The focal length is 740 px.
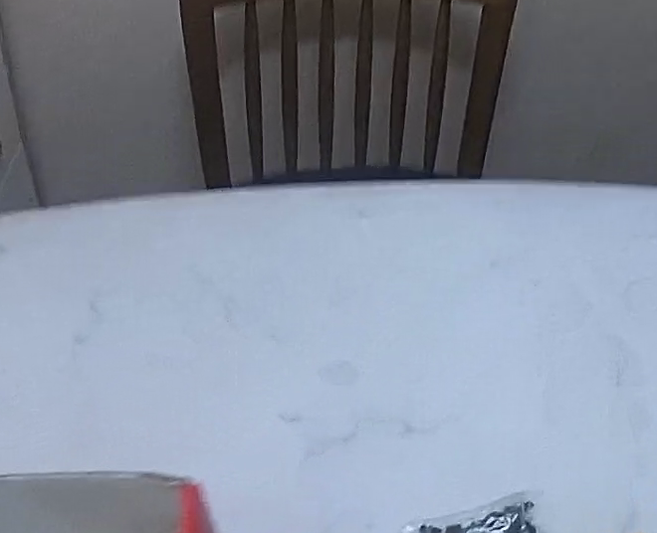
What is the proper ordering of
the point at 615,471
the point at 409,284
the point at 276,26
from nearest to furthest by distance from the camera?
1. the point at 615,471
2. the point at 409,284
3. the point at 276,26

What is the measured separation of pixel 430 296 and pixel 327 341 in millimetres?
66

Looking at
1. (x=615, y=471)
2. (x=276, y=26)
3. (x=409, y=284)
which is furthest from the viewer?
(x=276, y=26)

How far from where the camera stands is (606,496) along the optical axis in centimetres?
31.3

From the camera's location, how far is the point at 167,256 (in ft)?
1.558

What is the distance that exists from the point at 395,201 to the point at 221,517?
24.7cm

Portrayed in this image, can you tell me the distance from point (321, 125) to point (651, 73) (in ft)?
1.800

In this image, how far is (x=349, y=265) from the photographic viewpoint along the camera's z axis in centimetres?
44.9

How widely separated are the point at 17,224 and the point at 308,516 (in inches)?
12.44

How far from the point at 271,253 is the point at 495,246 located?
13.9 cm

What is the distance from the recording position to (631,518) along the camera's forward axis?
303 millimetres

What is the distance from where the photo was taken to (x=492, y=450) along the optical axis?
339 millimetres

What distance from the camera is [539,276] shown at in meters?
0.430

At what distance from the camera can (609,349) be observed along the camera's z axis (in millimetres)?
384

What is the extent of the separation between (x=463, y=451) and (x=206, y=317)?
0.563ft

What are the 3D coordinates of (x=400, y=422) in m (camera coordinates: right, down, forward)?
(0.035, 0.076, 0.356)

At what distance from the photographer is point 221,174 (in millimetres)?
1052

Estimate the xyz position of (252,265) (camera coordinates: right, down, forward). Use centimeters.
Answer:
(-4.7, -0.2, 46.0)

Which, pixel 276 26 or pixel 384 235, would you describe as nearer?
pixel 384 235

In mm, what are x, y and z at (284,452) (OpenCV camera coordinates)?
(-23, 89, 351)

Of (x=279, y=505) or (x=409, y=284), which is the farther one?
(x=409, y=284)

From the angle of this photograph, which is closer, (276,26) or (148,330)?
(148,330)

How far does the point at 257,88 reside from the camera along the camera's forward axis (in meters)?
0.990
